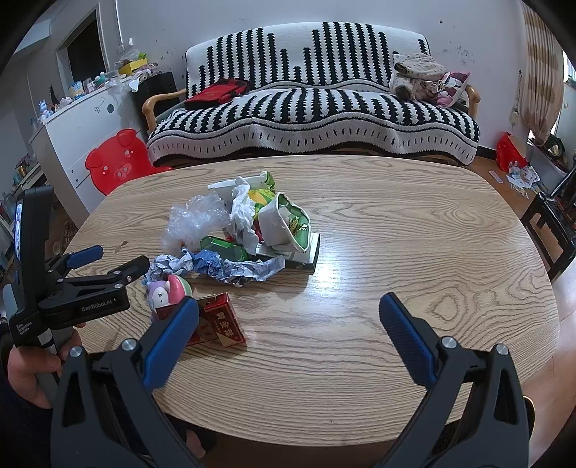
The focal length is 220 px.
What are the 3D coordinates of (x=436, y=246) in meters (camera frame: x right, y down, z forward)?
(0.230, 0.017, 0.289)

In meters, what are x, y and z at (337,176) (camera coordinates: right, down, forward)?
(0.100, -0.123, 0.436)

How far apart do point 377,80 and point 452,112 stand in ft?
1.684

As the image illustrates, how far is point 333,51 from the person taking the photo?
94.4 centimetres

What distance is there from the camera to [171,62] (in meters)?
1.145

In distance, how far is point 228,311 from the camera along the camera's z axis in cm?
20.7

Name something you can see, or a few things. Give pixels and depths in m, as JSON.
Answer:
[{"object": "red carton", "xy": [223, 324], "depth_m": 0.209}]

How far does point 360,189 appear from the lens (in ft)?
1.306

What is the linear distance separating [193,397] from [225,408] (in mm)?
41

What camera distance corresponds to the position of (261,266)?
10.63 inches

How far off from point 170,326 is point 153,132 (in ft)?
3.860

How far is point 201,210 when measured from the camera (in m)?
0.301

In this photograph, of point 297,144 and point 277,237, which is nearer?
point 277,237

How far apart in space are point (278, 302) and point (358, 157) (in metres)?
0.391

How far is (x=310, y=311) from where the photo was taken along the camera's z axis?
0.251 m

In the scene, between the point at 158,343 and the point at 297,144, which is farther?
the point at 297,144

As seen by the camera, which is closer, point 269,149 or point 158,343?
point 158,343

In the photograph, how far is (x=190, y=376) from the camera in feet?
0.659
